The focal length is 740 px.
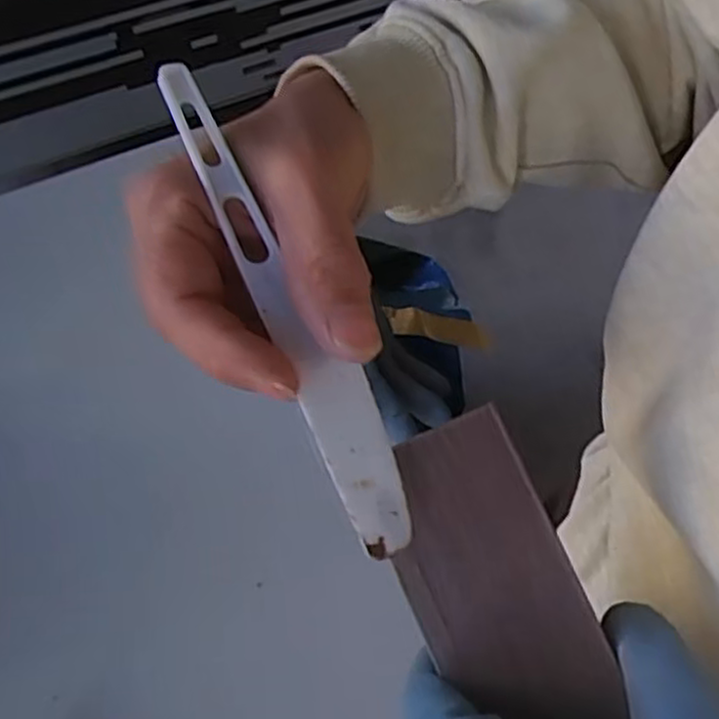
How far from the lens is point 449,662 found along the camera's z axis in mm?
217

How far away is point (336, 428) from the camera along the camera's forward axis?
21.3cm

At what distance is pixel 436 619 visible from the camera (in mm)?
221

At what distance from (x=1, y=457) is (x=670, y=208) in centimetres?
48.6

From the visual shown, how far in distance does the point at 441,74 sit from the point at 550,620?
0.195m

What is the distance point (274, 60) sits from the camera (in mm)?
1707

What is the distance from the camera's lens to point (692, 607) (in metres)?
0.250

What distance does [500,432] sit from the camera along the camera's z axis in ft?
0.744

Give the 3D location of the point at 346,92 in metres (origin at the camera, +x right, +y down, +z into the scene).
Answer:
(-0.005, -0.093, 0.257)

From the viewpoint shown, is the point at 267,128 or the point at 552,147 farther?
the point at 552,147

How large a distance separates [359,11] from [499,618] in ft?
5.949

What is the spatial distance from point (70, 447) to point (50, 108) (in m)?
1.281

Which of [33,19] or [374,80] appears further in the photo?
[33,19]

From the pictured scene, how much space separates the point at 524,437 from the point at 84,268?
1.576 ft

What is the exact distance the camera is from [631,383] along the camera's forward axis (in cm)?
27.7

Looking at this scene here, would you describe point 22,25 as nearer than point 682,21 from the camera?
No

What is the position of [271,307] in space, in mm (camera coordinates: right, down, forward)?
(-26, -15, 219)

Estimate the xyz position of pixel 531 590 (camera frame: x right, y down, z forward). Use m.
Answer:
(0.051, 0.069, 0.220)

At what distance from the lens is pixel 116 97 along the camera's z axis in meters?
1.629

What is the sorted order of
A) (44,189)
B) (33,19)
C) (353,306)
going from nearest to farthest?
(353,306)
(44,189)
(33,19)

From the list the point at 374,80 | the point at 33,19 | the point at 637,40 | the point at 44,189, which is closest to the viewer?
the point at 374,80

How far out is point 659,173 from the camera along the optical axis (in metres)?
0.332

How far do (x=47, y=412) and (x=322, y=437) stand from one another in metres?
0.424
